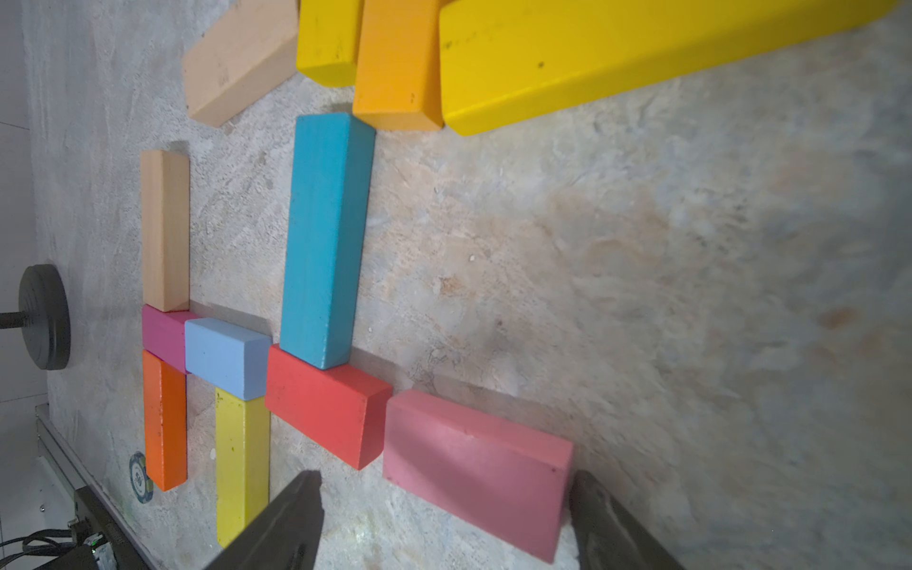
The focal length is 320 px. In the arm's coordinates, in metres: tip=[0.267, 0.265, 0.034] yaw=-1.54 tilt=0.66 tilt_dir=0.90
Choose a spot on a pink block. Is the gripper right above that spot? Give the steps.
Pink block: pixel (474, 474)
Where the gripper would land: (453, 473)
Offset right in the picture ≈ 0.007 m
Offset up in the picture ≈ 0.002 m
Picture right, in the arm's axes = (cos(yaw), sin(yaw)) = (cos(-1.54), sin(-1.54)) = (0.031, -1.000)
Picture up, in the arm's axes = (-sin(yaw), cos(yaw)) = (1.000, 0.031)
Move = offset right × picture right + offset up × picture up = 0.007 × (0.031, -1.000) + 0.002 × (1.000, 0.031) = (0.002, -0.007) m
Goal = tip + move = (0.267, 0.265) + (0.002, -0.007) = (0.269, 0.258) m
Length of the move = √(0.002² + (-0.007)²) = 0.007 m
Lined up (within 0.02 m)? 0.007 < 0.02, so yes
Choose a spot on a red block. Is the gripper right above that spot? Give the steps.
Red block: pixel (321, 399)
Where the gripper would land: (453, 473)
Offset right in the picture ≈ -0.061 m
Offset up in the picture ≈ 0.011 m
Picture right, in the arm's axes = (cos(yaw), sin(yaw)) = (cos(-1.54), sin(-1.54)) = (0.031, -1.000)
Picture up, in the arm's axes = (-sin(yaw), cos(yaw)) = (1.000, 0.031)
Move = offset right × picture right + offset up × picture up = -0.061 × (0.031, -1.000) + 0.011 × (1.000, 0.031) = (0.009, 0.061) m
Goal = tip + move = (0.267, 0.265) + (0.009, 0.061) = (0.276, 0.326) m
Length of the move = √(0.009² + 0.061²) = 0.062 m
Lined up (within 0.02 m)? 0.062 ≥ 0.02, so no
